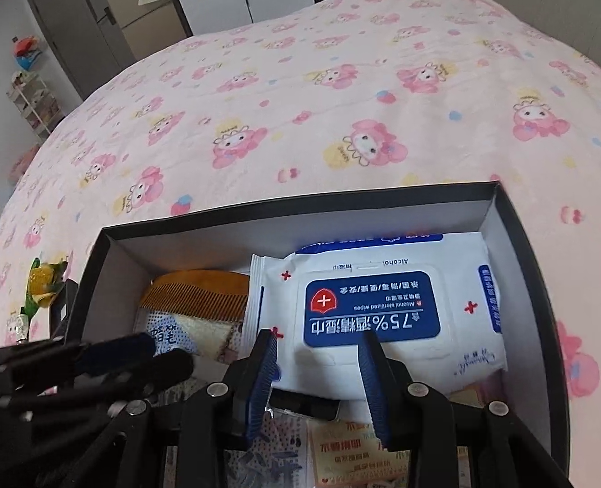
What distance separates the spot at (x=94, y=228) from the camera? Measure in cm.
33.5
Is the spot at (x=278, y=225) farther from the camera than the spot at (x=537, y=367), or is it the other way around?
spot at (x=278, y=225)
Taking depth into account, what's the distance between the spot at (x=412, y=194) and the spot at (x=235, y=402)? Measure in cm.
13.6
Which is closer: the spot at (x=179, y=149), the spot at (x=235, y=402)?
spot at (x=235, y=402)
